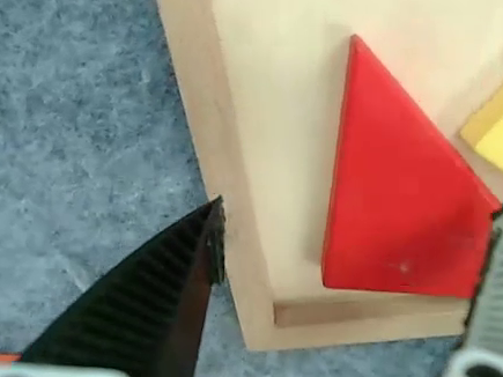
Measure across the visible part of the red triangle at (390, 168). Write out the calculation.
Physical span ~ 3.5 cm
Edges: (335, 161), (480, 180)
Span in the image = sqrt((480 - 335)**2 + (180 - 161)**2) = 146 px
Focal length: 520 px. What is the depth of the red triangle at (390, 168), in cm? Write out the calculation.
Distance from the camera = focal length * physical span / span in the image = 520 * 3.5 / 146 = 12.5 cm
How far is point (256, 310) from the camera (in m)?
0.151
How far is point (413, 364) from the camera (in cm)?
16.7
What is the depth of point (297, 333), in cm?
15.3
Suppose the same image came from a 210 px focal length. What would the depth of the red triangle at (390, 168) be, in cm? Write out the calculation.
Distance from the camera = focal length * physical span / span in the image = 210 * 3.5 / 146 = 5.0 cm
